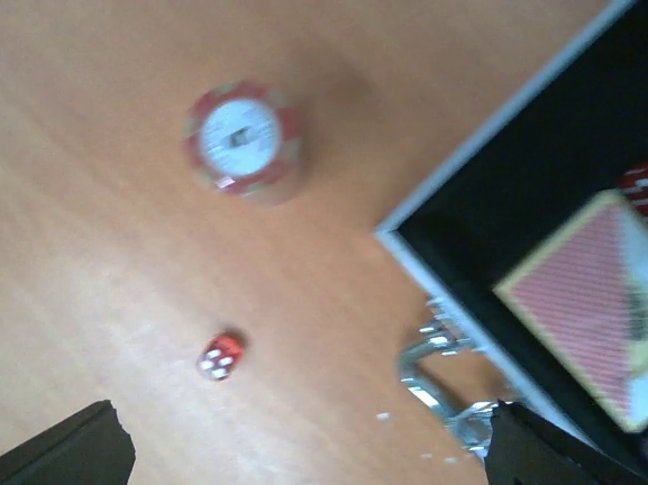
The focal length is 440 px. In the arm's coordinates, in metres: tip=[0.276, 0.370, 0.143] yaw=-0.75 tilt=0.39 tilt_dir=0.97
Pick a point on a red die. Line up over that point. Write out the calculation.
Red die: pixel (220, 356)
Going straight down, the gripper lands at: (324, 319)
Gap right in the picture ~ -0.051 m
Gap up in the picture ~ -0.016 m
Picture right, in the arm's axes = (cos(yaw), sin(yaw)) = (cos(-0.75), sin(-0.75)) = (0.732, -0.682)
Picture up, in the arm's axes = (-sin(yaw), cos(yaw)) = (0.682, 0.732)
Move = gap right * picture right + gap up * picture up = -0.051 * (0.732, -0.682) + (-0.016) * (0.682, 0.732) = (-0.048, 0.023) m
Target = tip + move = (0.276, 0.370) + (-0.048, 0.023) = (0.228, 0.393) m
Length of the move = sqrt((-0.048)**2 + 0.023**2) = 0.053 m
Already lined up (within 0.02 m)? 0.053 >= 0.02, so no
